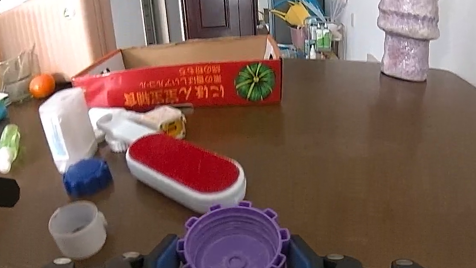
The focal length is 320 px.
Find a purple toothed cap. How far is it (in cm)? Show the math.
Pixel: (233, 254)
Opposite edges: (182, 262), (289, 243)
Apparent span = √((289 - 182)² + (262 - 243)²) = 109 px
Physical span ≈ 4.6 cm
Distance = focal length × physical span / apparent span = 320 × 4.6 / 109 = 13.5 cm
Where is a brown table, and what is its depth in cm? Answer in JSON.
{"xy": [382, 158], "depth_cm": 32.6}
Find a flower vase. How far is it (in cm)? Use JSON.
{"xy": [408, 23], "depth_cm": 50.5}
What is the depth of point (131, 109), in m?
0.475
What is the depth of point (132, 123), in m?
0.360
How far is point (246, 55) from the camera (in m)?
0.644
